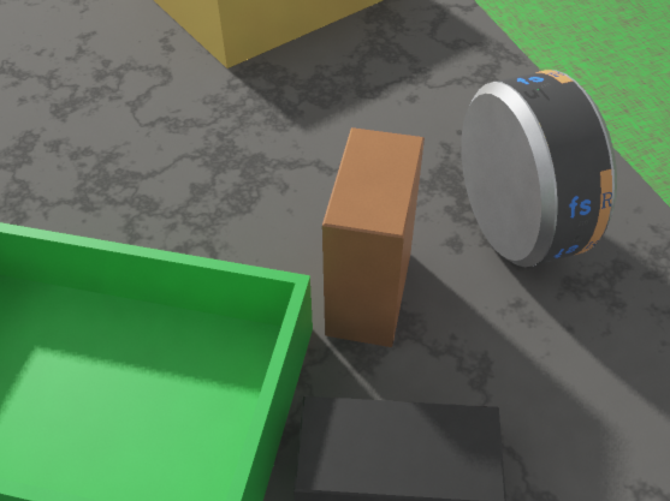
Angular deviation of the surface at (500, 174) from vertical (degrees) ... 0
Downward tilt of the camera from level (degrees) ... 50
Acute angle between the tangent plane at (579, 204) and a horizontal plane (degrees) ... 67
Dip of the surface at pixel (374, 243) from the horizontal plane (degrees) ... 90
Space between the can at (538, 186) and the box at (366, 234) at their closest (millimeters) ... 38
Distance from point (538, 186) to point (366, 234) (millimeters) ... 79
